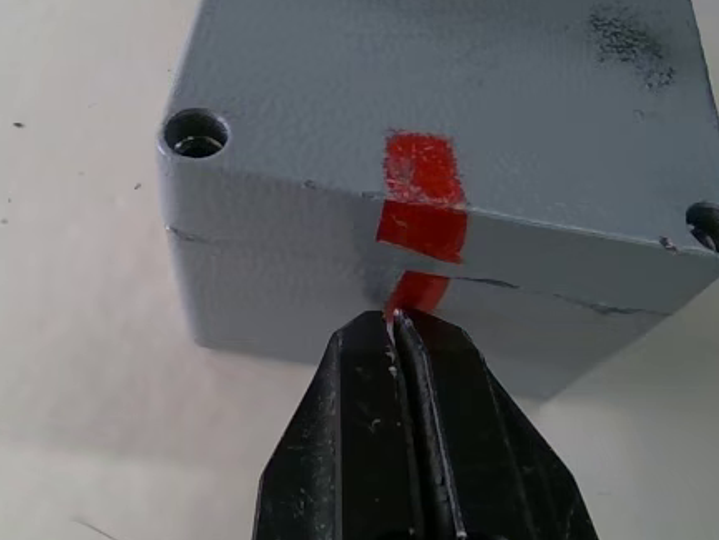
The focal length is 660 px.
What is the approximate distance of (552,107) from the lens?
0.091 m

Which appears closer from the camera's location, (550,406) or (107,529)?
(107,529)

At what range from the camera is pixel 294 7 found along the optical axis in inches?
3.62

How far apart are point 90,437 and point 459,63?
0.289 ft

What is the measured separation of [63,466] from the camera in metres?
0.111

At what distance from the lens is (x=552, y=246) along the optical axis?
0.278ft

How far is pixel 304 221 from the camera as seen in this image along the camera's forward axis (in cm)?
8.5

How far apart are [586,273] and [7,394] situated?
10.0 centimetres

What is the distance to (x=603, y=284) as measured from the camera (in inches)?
3.56

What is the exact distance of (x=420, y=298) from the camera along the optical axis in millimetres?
94

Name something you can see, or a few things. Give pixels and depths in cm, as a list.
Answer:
- flat grey plastic lid (460, 68): 9.0 cm

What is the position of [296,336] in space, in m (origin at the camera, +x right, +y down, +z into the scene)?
(-0.011, 0.012, 0.114)

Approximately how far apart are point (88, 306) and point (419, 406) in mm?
77

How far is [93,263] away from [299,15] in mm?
69

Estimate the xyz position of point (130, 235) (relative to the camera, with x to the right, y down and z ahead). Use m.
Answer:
(-0.048, -0.007, 0.135)

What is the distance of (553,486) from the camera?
65mm

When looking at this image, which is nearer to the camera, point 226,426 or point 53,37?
point 226,426

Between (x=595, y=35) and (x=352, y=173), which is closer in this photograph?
(x=352, y=173)
